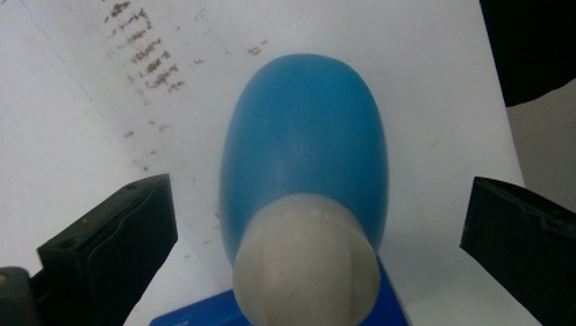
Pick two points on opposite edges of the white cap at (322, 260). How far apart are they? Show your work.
Real size ≈ 3.0 cm
Edges: (237, 260), (375, 260)
Size in pixels = 375 − 237 = 138 px
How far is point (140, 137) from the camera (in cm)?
24.7
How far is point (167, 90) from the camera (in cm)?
23.4
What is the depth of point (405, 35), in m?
0.22
